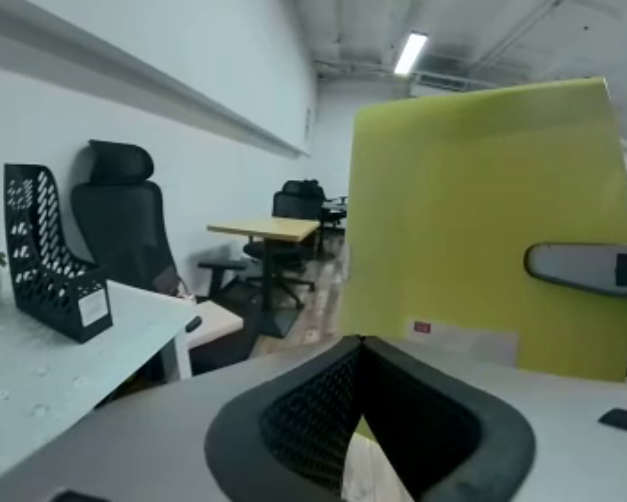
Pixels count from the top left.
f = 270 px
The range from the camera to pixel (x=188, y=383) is 0.08 meters.
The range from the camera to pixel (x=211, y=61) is 1.31 meters.
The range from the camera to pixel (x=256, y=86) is 1.99 meters.
